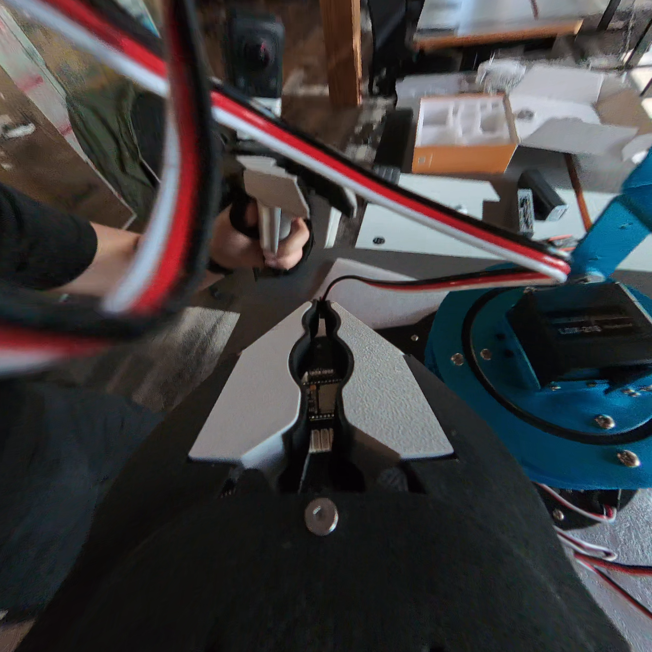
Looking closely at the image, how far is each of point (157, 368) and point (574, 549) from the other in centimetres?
172.2

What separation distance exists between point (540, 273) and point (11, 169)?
9.106 feet

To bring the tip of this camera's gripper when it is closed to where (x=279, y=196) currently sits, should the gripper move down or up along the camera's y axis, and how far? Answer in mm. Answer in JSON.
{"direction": "up", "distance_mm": 63}

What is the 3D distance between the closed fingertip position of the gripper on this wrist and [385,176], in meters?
0.919

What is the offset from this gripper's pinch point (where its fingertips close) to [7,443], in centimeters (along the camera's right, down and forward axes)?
(-43.5, 17.5, 22.2)

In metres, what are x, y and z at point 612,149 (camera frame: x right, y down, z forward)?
(0.791, -0.489, 0.757)

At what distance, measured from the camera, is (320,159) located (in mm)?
97

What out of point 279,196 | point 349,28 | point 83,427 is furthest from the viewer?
point 349,28

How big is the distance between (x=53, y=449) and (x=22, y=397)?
0.099m

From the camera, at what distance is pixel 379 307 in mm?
255

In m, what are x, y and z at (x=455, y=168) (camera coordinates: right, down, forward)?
(0.420, -0.512, 0.888)

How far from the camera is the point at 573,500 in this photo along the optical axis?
16.0cm

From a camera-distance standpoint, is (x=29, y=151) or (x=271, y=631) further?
(x=29, y=151)

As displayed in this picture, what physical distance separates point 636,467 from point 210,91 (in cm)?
18.8

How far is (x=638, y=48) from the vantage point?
230.4cm

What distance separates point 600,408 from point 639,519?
0.334 feet

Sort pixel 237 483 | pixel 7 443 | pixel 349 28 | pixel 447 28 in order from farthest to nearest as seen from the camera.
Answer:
pixel 349 28 → pixel 447 28 → pixel 7 443 → pixel 237 483

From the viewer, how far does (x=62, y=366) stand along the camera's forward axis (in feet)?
5.172

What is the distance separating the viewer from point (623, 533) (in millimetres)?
155

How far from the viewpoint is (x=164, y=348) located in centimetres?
156.3

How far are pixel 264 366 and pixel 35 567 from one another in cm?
67.2

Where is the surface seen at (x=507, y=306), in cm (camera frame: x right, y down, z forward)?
(10.2, -1.1, 15.4)

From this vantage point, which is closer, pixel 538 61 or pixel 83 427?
pixel 83 427

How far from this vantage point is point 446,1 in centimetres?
170.7

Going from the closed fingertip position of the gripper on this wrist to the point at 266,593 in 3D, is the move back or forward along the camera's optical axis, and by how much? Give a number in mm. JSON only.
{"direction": "back", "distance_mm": 112}

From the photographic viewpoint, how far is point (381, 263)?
0.289m

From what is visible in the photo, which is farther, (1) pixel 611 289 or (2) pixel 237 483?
(1) pixel 611 289
